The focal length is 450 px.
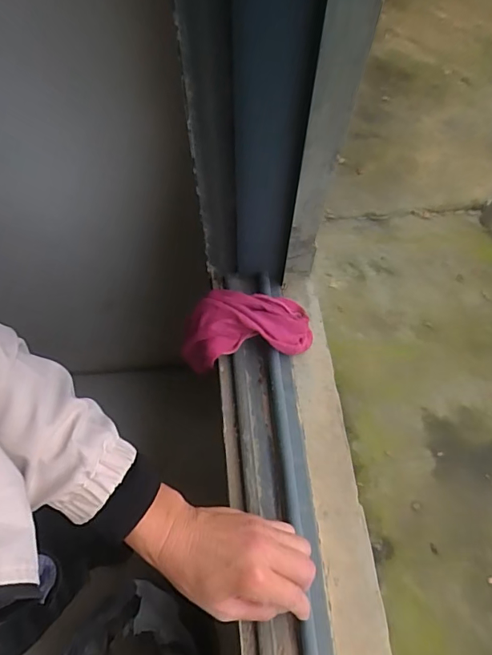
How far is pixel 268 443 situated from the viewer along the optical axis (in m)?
0.49

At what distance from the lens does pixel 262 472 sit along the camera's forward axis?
0.47 m

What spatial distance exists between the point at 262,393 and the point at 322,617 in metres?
0.22

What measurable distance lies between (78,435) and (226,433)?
0.522ft

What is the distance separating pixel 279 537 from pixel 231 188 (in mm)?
317

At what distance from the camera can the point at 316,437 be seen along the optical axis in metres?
0.51

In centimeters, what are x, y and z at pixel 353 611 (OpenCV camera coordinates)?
(10.3, 27.2, 43.3)

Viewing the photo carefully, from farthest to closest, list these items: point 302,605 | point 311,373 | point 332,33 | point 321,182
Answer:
1. point 311,373
2. point 321,182
3. point 302,605
4. point 332,33

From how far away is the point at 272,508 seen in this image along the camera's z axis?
45.7 centimetres

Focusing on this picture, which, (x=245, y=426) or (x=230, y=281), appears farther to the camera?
(x=230, y=281)

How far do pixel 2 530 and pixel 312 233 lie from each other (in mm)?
402

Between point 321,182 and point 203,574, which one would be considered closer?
point 203,574

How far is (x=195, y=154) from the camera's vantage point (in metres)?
0.36

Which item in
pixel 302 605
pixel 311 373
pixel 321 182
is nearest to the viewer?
pixel 302 605

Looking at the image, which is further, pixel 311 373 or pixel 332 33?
pixel 311 373

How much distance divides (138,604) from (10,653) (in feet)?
1.71

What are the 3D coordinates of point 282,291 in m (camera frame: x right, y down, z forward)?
(0.046, -0.045, 0.568)

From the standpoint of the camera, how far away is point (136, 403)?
0.98 m

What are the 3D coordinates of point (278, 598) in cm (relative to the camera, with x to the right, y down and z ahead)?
(2.6, 21.9, 36.5)

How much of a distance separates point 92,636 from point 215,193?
2.981 feet

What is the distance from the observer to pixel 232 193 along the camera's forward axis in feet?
1.42

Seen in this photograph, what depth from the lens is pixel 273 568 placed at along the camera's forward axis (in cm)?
36.8

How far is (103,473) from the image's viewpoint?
363 millimetres
